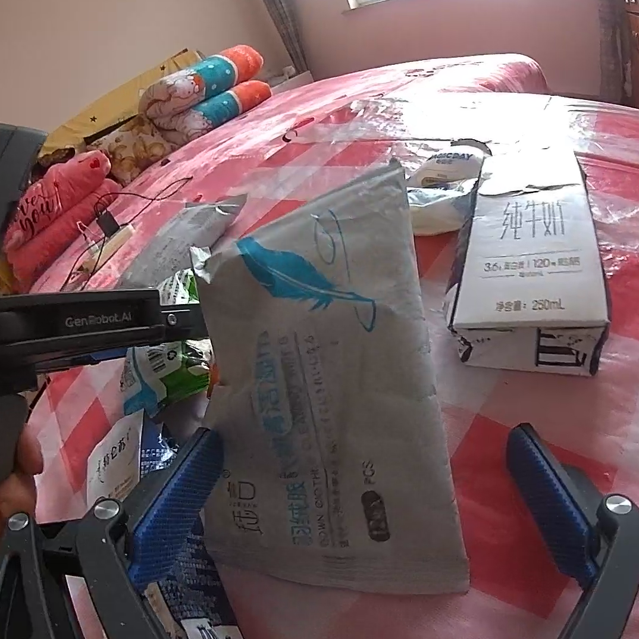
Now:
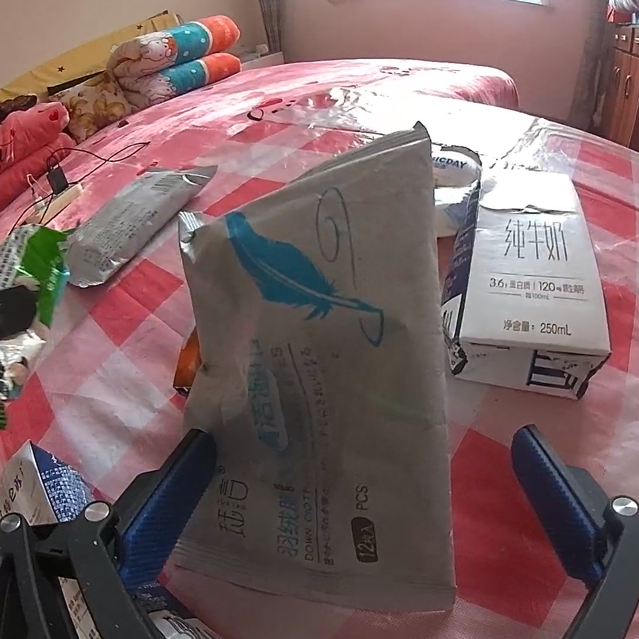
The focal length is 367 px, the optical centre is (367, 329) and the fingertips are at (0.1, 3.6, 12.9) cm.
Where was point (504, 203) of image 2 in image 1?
[503, 188]
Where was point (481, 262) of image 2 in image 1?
[477, 249]
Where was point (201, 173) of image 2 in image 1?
[233, 203]
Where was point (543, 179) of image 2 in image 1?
[543, 159]
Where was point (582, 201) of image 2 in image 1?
[591, 173]
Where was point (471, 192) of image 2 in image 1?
[475, 182]
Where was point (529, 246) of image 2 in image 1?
[526, 226]
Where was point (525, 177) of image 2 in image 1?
[525, 158]
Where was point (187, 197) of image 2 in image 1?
[223, 227]
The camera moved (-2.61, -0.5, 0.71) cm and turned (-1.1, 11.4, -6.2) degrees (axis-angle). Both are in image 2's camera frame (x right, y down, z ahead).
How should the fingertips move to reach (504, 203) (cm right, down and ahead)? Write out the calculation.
Same point in image 1: (503, 188)
Lens distortion: noticeable, but triangulation still works here
Corrected for the turn = (503, 188) rotated by (1.1, -11.4, 6.2) degrees = (439, 199)
Shift in x = 439 − 504 = -65 px
Pixels from centre = 439 − 367 = 72 px
Depth = (focal length × move right − pixels from centre × move ahead) ÷ shift = (367 × (-2.61) − 72 × 0.71) ÷ (-65) = (-957.87 − 51.12) ÷ (-65) = -1008.99 ÷ (-65) = 15.5 cm
Right of the camera ≈ 6.4 cm
Down from the camera ≈ -5.9 cm
Offset = (right, down, depth) − fingertips = (6.4, -5.9, 15.5) − (0.1, 3.6, 12.9) = (6.3, -9.5, 2.6) cm
Is that point where the fingertips would close? no
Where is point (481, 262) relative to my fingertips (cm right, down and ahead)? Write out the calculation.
Same point in image 1: (477, 249)
Lens distortion: small
Corrected for the turn = (477, 249) rotated by (1.1, -11.4, 6.2) degrees = (409, 253)
Shift in x = 409 − 481 = -72 px
Pixels from centre = 409 − 367 = 42 px
Depth = (focal length × move right − pixels from centre × move ahead) ÷ shift = (367 × (-2.61) − 42 × 0.71) ÷ (-72) = (-957.87 − 29.82) ÷ (-72) = -987.69 ÷ (-72) = 13.7 cm
Right of the camera ≈ 4.4 cm
Down from the camera ≈ -2.6 cm
Offset = (right, down, depth) − fingertips = (4.4, -2.6, 13.7) − (0.1, 3.6, 12.9) = (4.3, -6.2, 0.8) cm
Is that point where the fingertips would close? no
